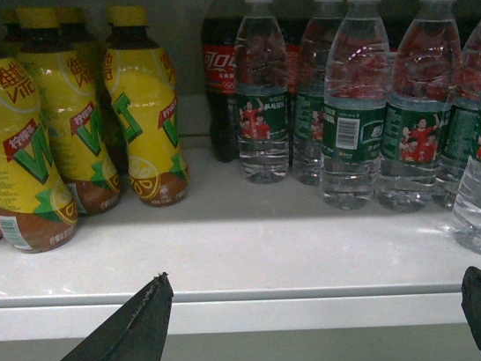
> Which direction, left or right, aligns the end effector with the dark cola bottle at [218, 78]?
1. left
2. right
1
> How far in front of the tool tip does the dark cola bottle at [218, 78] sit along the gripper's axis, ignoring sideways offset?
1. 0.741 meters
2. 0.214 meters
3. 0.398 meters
3
